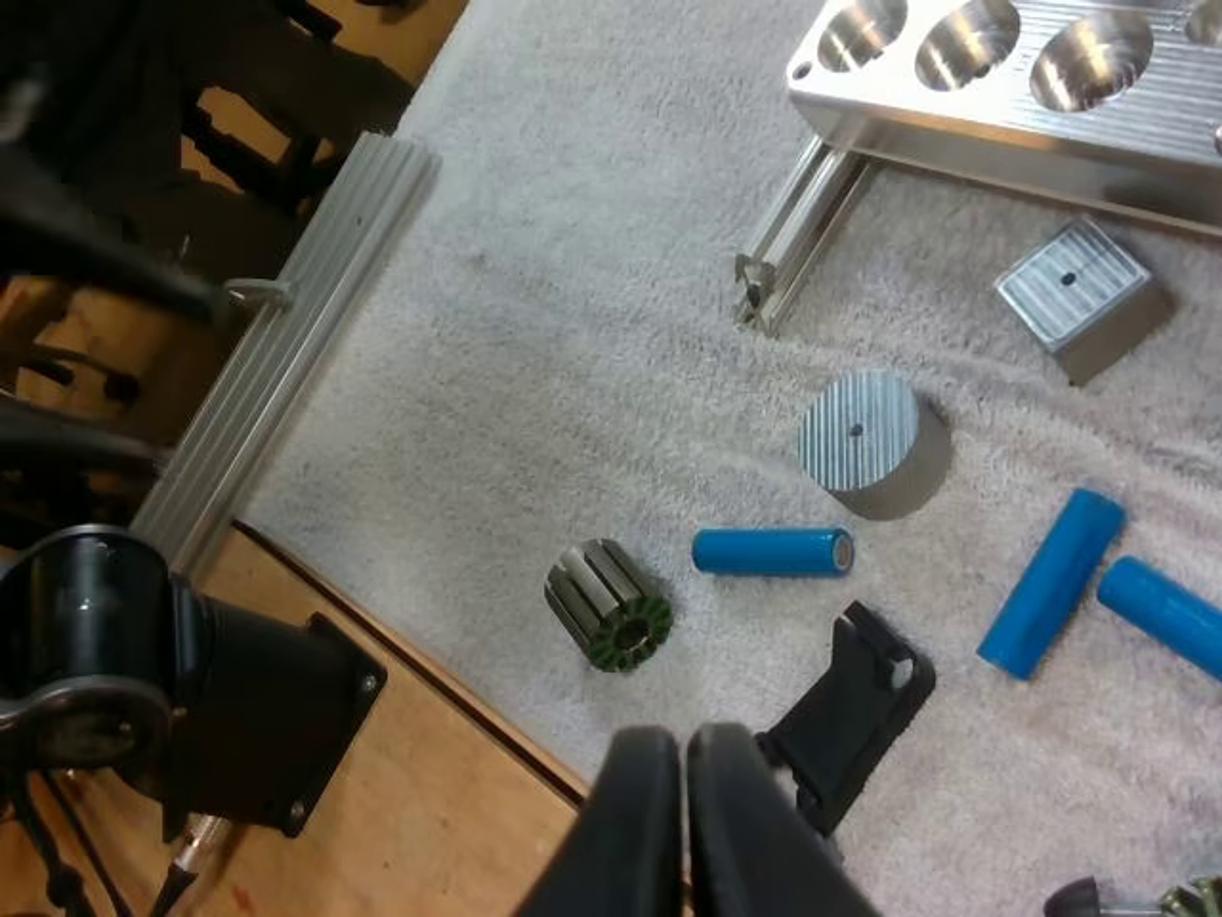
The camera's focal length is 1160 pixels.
How wide must the gripper open to fit around the grooved metal disc at (875, 444)?
a: 96 millimeters
b: 55 millimeters
b
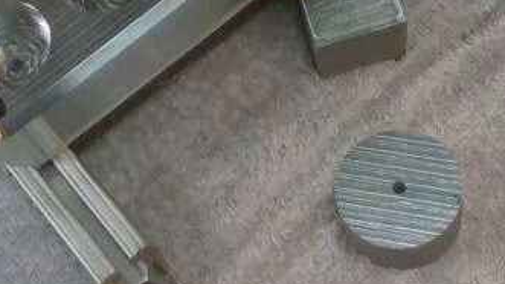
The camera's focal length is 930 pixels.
How wide must the gripper open to fit around the round metal disc at (398, 180)?
a: 16 millimeters
b: 9 millimeters
c: 48 millimeters
d: 28 millimeters
c
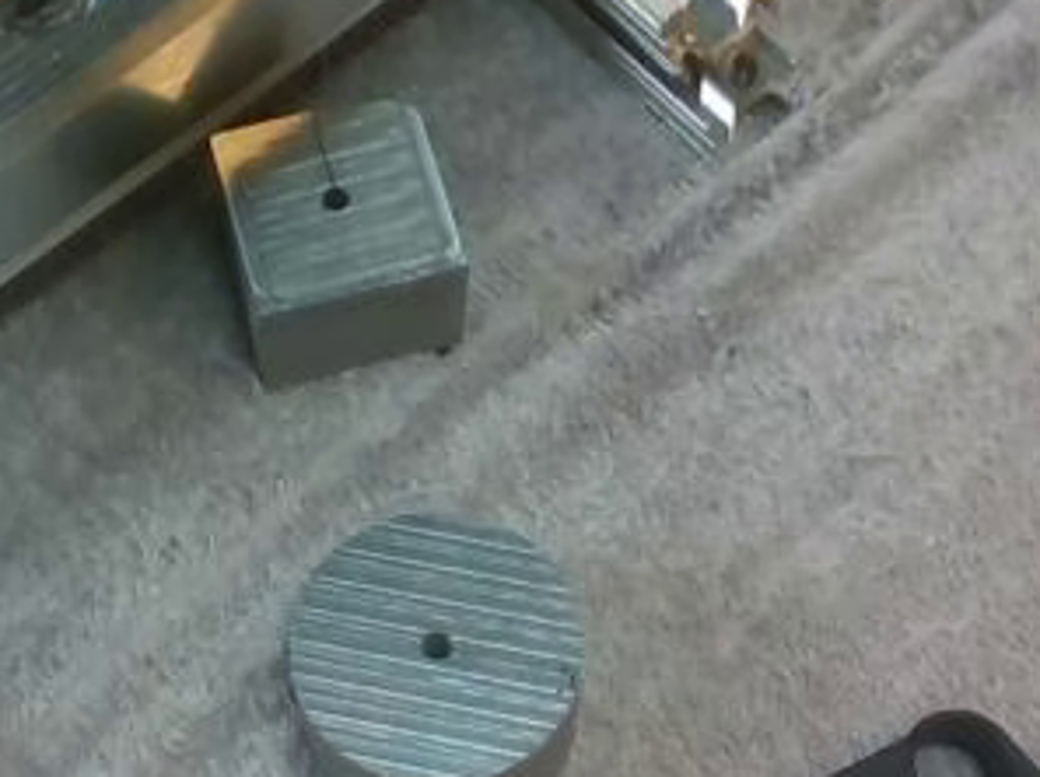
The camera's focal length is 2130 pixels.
How wide must the gripper open to fit around the small square block?
a: 23 millimeters
b: 14 millimeters
c: 8 millimeters
d: 40 millimeters
d
